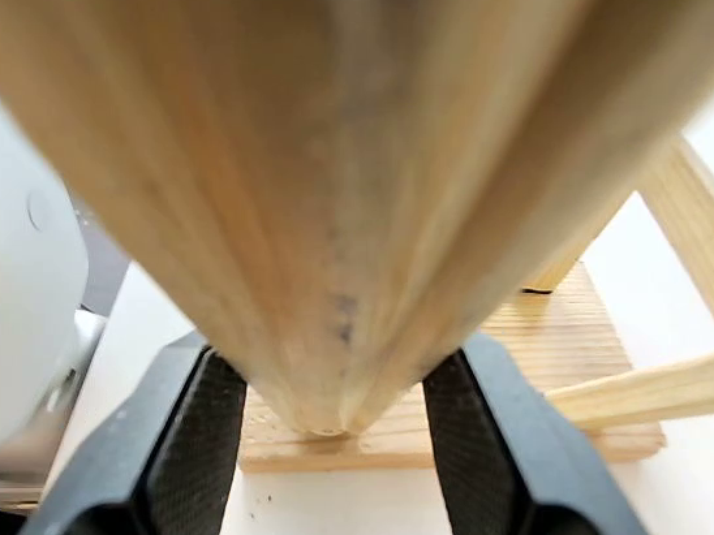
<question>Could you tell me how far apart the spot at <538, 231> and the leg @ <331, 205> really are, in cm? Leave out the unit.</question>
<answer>2.5</answer>
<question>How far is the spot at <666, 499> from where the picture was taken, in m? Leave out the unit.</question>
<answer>0.215</answer>
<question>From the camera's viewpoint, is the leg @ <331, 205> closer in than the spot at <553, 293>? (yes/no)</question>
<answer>yes</answer>
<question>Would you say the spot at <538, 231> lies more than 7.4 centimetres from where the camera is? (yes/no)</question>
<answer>no</answer>
